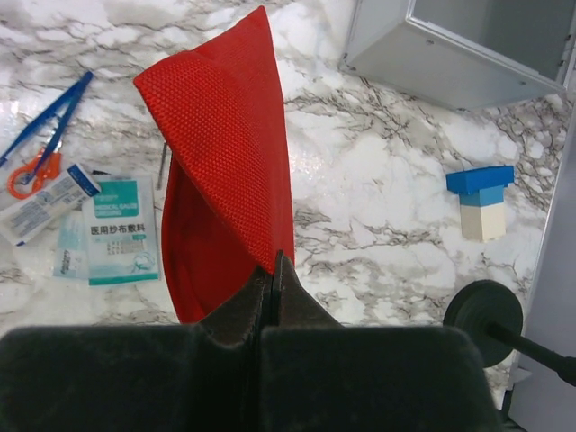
* **front-most of point column 151, row 279, point column 178, row 256:** point column 178, row 256
* **which farther point column 100, row 315 or point column 381, row 197:** point column 381, row 197
* **measured distance point column 62, row 68 to point column 381, row 197:** 13 inches
* **point column 101, row 124 z-depth:** 12 inches
* **point column 418, row 277 observed depth:** 16 inches
* **point column 62, row 68 camera distance:** 11 inches
* **distance point column 101, row 124 to point column 418, row 277:** 14 inches
